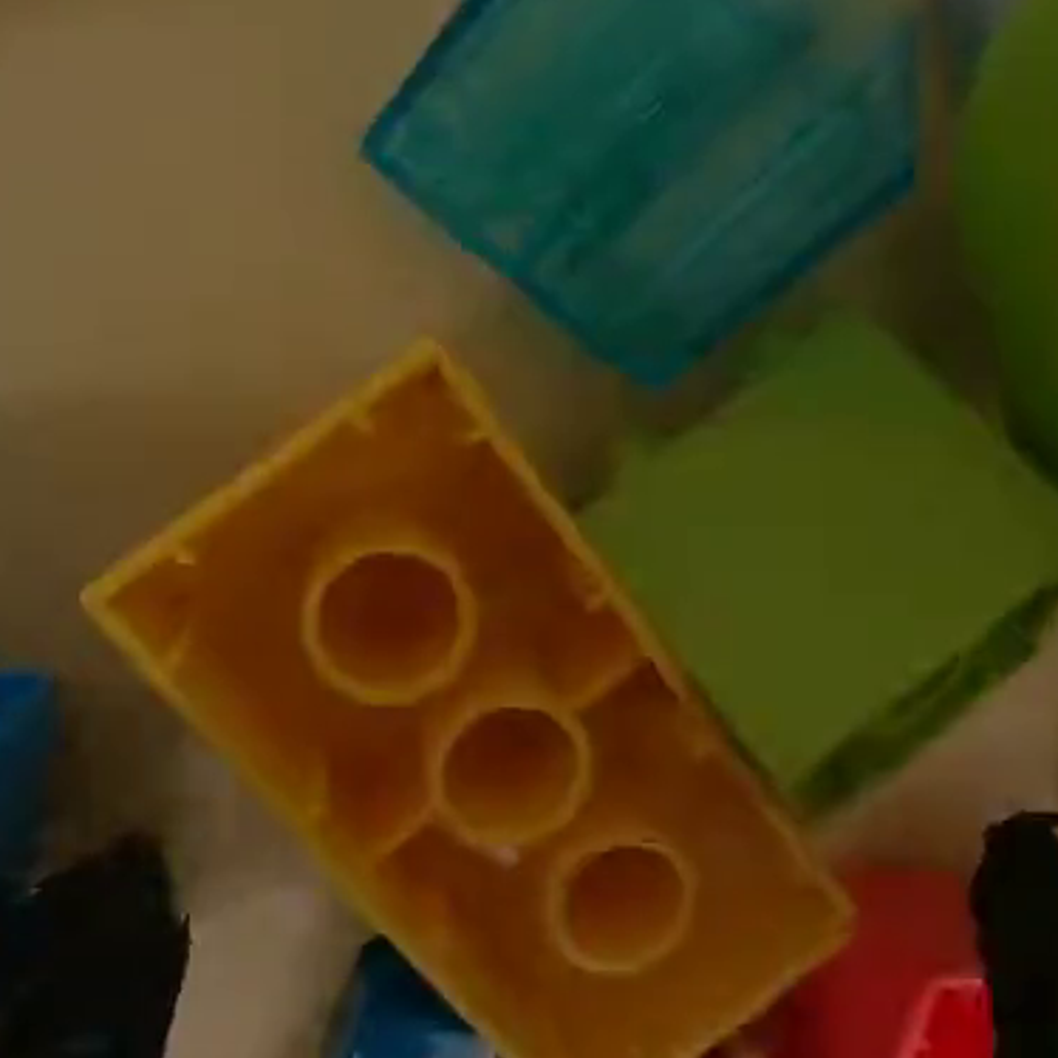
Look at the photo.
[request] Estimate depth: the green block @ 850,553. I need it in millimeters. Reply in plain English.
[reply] It's about 92 millimeters away.
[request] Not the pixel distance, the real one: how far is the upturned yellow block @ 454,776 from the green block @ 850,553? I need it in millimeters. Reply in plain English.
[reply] roughly 38 millimeters
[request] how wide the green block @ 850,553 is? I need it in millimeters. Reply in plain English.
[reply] The green block @ 850,553: about 33 millimeters.
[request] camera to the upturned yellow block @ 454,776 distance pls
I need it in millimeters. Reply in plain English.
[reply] It's roughly 92 millimeters from the lens.
